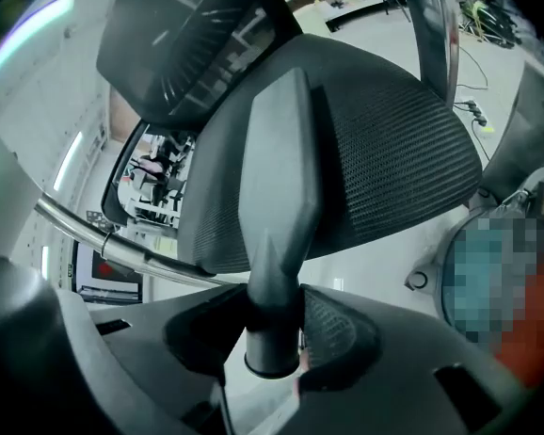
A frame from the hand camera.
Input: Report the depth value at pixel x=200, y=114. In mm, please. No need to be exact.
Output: 365 mm
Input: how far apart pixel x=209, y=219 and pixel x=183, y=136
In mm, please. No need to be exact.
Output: 2555 mm
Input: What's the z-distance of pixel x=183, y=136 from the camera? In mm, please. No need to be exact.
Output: 1918 mm
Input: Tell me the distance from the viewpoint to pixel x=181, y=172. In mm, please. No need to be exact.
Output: 3174 mm
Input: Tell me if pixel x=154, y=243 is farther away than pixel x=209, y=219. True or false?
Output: True
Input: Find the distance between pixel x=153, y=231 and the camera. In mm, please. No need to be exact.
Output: 306 mm
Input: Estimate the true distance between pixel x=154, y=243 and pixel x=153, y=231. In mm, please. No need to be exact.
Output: 2490 mm
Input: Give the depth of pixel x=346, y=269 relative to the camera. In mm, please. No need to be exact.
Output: 696 mm
